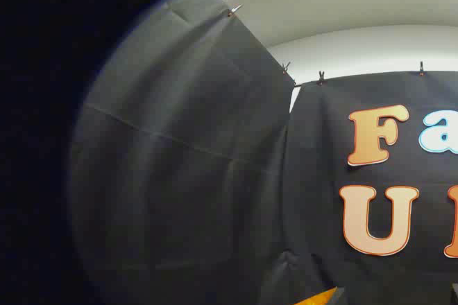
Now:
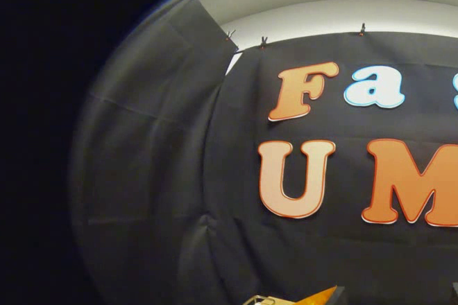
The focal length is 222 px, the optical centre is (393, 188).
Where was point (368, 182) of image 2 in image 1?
[449, 223]
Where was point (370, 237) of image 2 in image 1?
[449, 268]
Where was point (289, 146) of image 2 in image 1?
[372, 191]
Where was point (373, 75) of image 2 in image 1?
[443, 120]
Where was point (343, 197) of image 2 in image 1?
[425, 236]
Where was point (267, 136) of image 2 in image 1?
[347, 179]
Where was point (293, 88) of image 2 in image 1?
[368, 132]
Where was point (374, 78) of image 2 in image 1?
[444, 123]
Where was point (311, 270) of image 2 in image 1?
[393, 301]
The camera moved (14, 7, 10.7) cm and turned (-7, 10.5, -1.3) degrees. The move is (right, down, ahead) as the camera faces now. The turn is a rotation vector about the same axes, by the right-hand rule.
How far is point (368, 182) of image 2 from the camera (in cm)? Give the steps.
Same point in image 1: (449, 223)
Lens distortion: too large to triangulate
Depth by eye ≈ 73.9 cm
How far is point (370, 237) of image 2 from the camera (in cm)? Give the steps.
Same point in image 1: (449, 268)
Lens distortion: too large to triangulate
Depth by eye ≈ 72.2 cm
